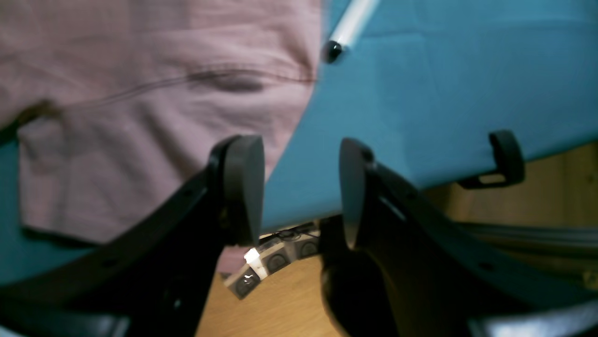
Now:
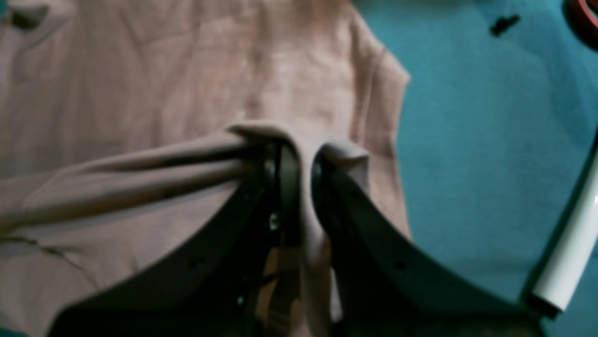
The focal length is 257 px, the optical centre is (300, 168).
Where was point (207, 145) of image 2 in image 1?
out of view
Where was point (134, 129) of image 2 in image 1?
out of view
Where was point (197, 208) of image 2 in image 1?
out of view
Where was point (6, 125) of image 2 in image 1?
out of view
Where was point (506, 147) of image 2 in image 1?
out of view
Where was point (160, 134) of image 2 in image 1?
out of view
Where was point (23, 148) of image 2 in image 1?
out of view
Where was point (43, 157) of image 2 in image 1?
out of view
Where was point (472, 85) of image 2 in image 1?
out of view
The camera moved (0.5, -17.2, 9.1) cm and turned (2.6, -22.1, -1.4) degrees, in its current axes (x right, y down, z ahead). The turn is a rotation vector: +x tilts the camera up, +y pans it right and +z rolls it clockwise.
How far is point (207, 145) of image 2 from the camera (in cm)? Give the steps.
Match in image 1: out of view, so can't triangulate
Estimated depth: about 13.4 cm
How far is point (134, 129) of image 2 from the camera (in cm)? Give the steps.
Match in image 1: out of view, so can't triangulate
Estimated depth: about 14.9 cm
